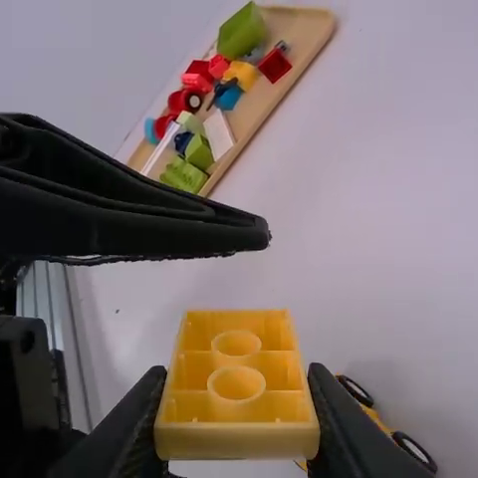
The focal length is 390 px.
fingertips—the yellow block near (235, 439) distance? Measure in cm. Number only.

2.0

